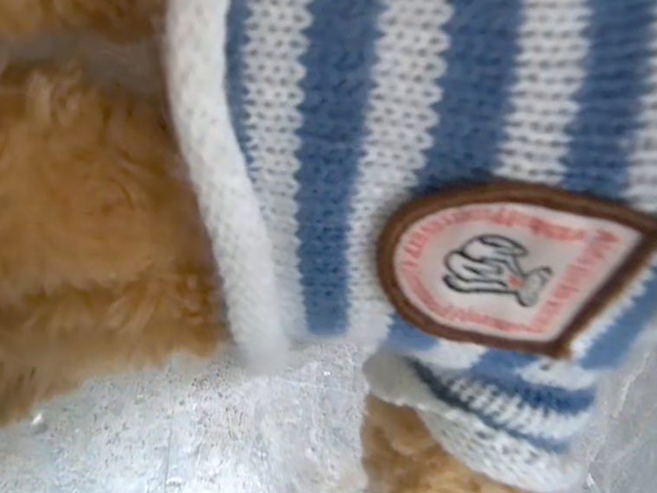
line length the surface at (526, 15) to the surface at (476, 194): 0.019 m
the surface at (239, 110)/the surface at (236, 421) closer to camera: The surface at (239, 110)
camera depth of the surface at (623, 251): 0.074 m
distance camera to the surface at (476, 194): 0.070 m
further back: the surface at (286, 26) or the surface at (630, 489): The surface at (630, 489)
